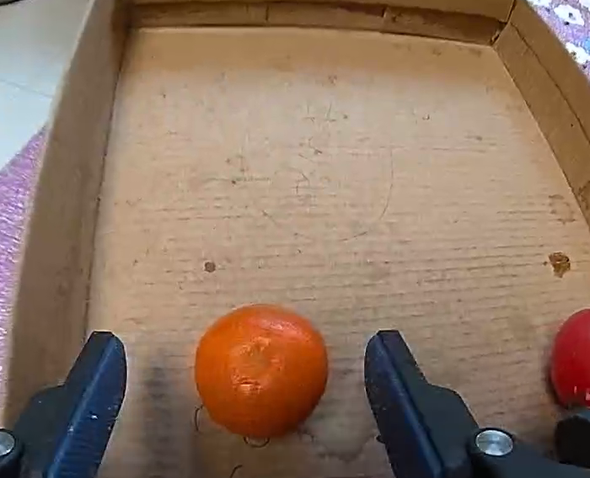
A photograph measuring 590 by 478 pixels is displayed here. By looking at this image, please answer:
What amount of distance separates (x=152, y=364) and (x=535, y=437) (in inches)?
4.67

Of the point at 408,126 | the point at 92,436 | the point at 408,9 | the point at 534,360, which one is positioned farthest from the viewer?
the point at 408,9

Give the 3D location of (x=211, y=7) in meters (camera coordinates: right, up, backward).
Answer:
(-0.037, 0.107, -0.222)

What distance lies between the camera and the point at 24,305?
4.44 inches

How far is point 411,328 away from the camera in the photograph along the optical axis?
157mm

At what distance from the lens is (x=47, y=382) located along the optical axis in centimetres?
11.7

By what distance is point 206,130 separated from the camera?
0.631ft

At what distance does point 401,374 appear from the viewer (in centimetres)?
10.2

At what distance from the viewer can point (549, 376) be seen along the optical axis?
153 mm

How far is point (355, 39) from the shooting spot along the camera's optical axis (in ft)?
0.769

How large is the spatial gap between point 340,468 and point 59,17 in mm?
1728

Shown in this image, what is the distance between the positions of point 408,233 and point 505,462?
0.360 feet

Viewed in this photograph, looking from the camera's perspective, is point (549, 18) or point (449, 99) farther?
point (549, 18)

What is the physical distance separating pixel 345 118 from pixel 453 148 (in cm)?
4.5

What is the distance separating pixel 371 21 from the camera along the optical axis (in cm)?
23.5

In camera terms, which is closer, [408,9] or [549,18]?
[408,9]

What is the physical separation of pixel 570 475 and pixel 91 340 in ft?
0.339

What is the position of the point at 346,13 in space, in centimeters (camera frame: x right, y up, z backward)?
(2.6, 10.7, -23.2)

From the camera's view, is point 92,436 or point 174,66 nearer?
point 92,436

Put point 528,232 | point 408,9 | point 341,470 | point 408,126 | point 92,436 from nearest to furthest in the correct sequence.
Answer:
point 92,436
point 341,470
point 528,232
point 408,126
point 408,9

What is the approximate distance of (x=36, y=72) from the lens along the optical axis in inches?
52.00

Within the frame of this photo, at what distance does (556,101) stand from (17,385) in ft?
0.764

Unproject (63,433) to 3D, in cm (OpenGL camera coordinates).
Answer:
(-3.9, -3.4, -7.9)
